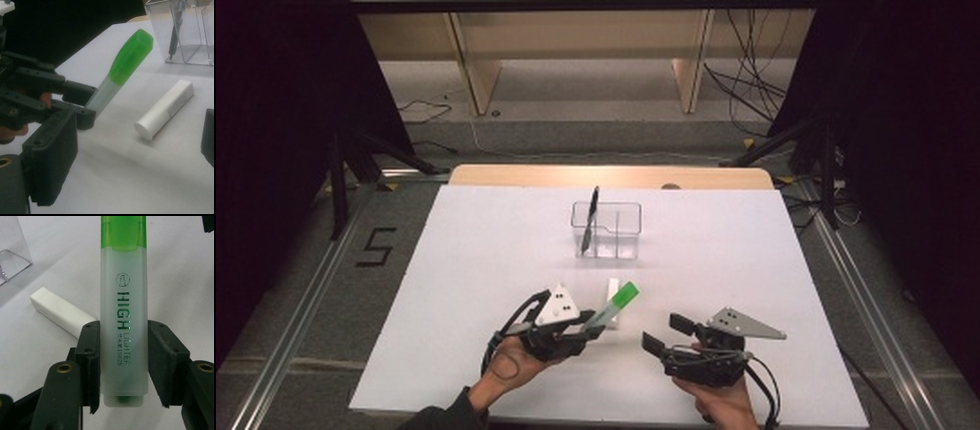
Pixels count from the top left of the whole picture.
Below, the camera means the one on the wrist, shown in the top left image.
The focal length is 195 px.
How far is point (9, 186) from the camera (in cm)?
5.3
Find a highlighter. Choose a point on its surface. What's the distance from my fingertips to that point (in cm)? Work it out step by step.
Where the fingertips would meet: pixel (137, 118), depth: about 11.2 cm
Highlighter: pixel (125, 62), depth: about 14.1 cm
Ahead = object depth - fingertip depth = 14.1 - 11.2 = 2.9 cm
Right of the fingertips: about -0.6 cm
Down from the fingertips: about -3.9 cm
Distance = sqrt(ahead^2 + right^2 + down^2) = sqrt(2.9^2 + (-0.6)^2 + (-3.9)^2) = 4.9 cm
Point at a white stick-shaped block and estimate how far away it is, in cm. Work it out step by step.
Position in the image: (165, 109)
Edge pixels: (139, 135), (192, 83)
Apparent size = sqrt((192 - 139)^2 + (135 - 83)^2) = 74 px
Actual size: about 9.2 cm
Distance = focal length * actual size / apparent size = 195 * 9.2 / 74 = 24.2 cm
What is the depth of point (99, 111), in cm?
18.1
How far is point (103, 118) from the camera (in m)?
0.290
